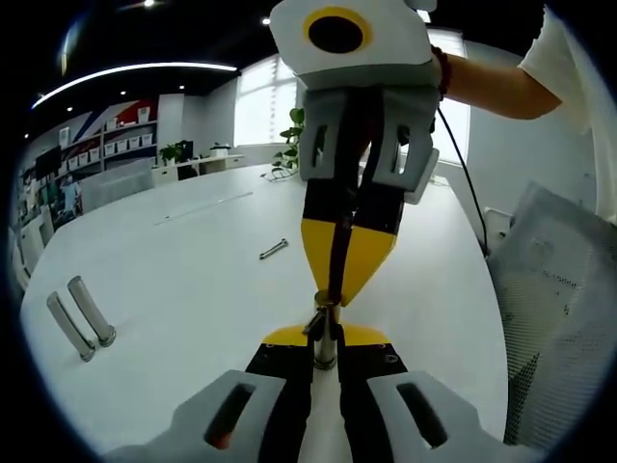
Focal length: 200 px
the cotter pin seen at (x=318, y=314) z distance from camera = 0.099 meters
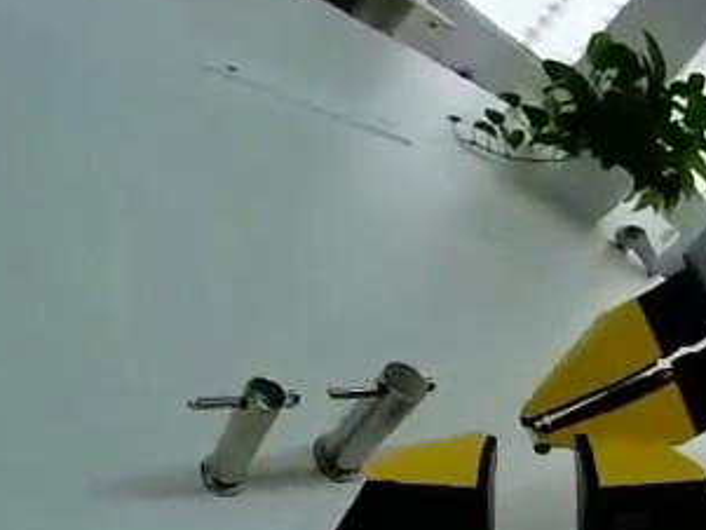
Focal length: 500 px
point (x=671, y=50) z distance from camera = 2.155 meters
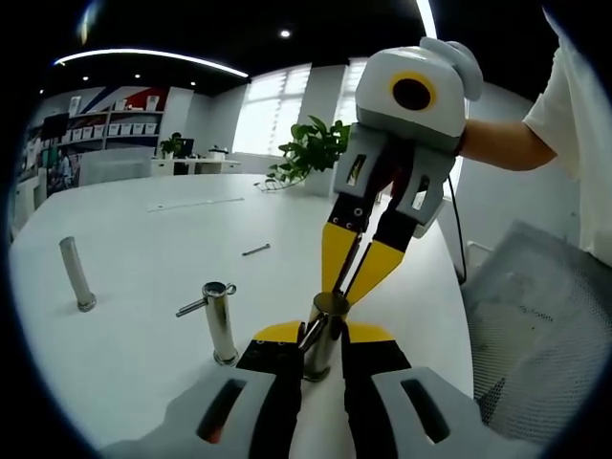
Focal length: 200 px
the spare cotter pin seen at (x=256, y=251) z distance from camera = 0.274 meters
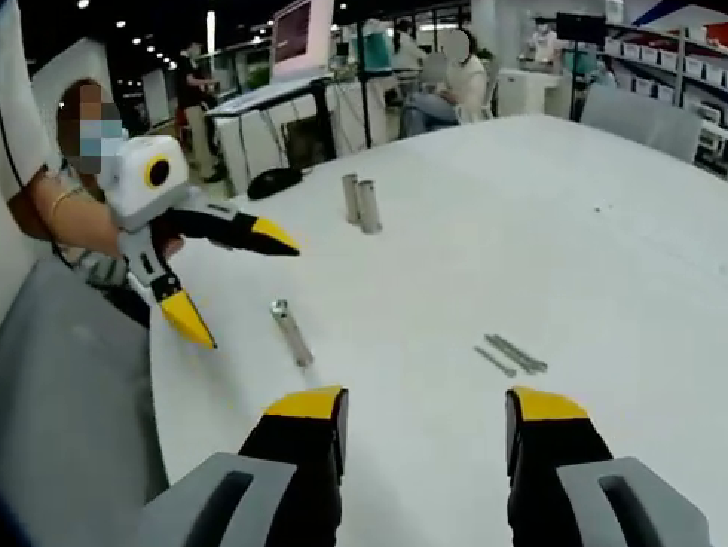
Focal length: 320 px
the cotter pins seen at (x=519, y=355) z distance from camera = 0.218 meters
